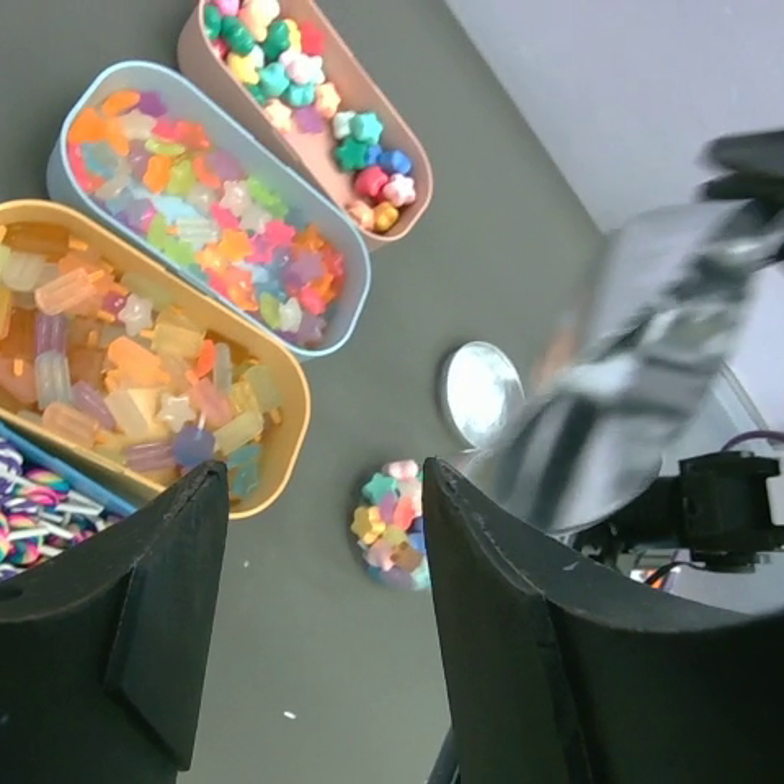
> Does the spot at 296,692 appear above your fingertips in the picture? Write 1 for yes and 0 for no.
0
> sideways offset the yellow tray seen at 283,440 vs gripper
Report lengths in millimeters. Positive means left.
+22
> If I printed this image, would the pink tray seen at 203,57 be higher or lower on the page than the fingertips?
higher
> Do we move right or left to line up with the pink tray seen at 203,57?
left
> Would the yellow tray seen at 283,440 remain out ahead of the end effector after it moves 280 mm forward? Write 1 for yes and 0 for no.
0
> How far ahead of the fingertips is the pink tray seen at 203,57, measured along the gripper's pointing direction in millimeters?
303
